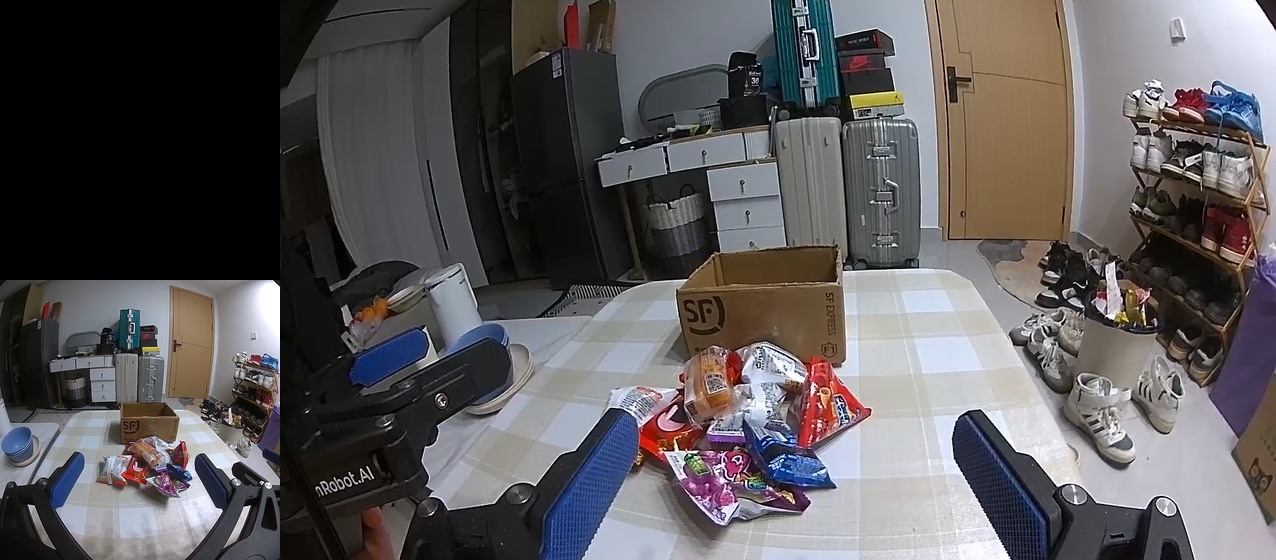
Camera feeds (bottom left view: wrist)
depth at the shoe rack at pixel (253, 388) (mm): 1516
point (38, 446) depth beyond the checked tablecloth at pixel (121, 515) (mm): 241
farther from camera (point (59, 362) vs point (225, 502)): point (59, 362)
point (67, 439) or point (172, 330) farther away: point (172, 330)
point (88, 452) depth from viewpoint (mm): 469
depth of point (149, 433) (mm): 535
